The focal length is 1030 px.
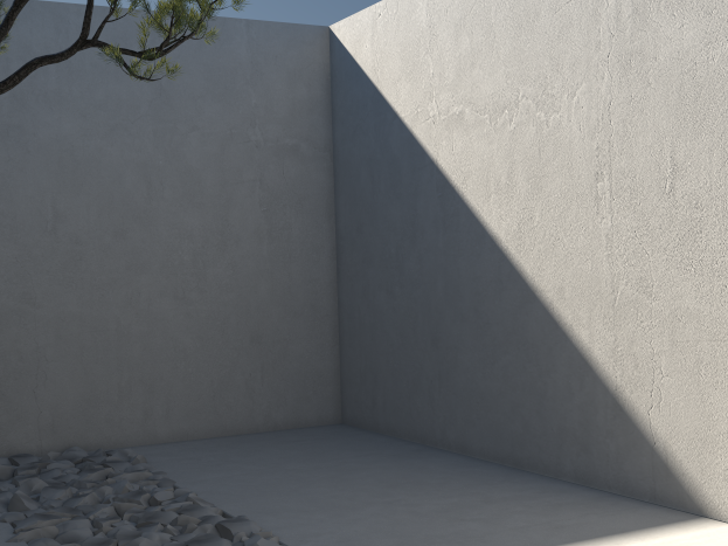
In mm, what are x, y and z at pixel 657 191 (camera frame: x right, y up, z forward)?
(1276, 354, 4534)

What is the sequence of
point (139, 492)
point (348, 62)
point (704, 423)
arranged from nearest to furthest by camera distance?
point (704, 423)
point (139, 492)
point (348, 62)

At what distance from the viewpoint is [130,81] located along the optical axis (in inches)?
257

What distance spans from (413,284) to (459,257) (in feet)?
1.77

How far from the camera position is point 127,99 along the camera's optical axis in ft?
21.4

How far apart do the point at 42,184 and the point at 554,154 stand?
122 inches

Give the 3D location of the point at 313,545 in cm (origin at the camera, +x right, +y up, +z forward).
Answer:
(-20, -108, 405)

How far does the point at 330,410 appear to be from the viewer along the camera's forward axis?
7186 mm

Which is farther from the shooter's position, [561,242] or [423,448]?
[423,448]

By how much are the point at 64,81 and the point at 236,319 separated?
6.05 ft

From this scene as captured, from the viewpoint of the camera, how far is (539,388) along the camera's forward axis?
17.3 ft

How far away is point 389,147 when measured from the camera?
653 cm

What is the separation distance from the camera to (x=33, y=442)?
622 cm

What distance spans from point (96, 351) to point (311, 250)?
1.62m

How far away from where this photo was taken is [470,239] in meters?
5.79

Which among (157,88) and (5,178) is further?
(157,88)

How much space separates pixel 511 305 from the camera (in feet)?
17.9

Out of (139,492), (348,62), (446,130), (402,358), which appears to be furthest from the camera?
(348,62)

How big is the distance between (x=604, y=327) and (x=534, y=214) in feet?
2.46

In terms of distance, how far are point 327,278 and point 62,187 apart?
1893 mm

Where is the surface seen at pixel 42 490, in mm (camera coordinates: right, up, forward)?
(-1584, -1071, 5032)

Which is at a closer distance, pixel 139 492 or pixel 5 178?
pixel 139 492

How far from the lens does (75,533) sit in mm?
4248
